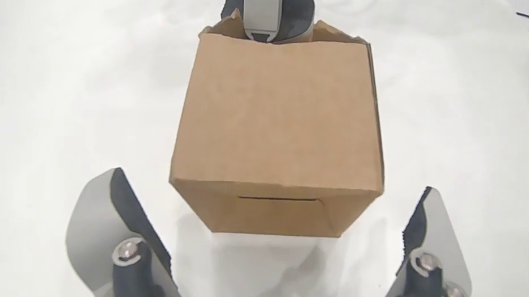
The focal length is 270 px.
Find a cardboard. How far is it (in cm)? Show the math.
Pixel: (278, 148)
Opposite edges: (180, 119), (379, 129)
Size in pixels = sqrt((379 - 180)^2 + (129 - 119)^2) = 199 px
True size: about 7.7 cm
Depth = focal length * true size / size in pixels = 270 * 7.7 / 199 = 10.4 cm
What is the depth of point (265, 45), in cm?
12.0
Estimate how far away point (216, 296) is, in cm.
15.1
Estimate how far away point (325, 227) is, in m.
0.14
